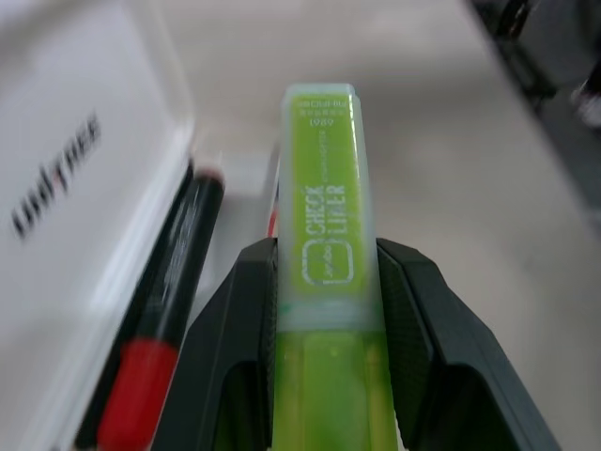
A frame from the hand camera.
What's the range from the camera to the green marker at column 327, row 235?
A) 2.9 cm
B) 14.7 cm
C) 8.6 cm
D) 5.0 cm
C
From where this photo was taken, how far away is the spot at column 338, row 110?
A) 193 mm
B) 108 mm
B
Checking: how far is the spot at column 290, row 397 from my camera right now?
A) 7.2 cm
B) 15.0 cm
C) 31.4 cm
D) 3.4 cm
A
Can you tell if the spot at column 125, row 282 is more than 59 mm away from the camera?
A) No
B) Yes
B
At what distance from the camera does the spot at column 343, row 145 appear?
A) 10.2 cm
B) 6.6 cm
A
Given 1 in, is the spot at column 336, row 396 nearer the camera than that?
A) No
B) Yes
A
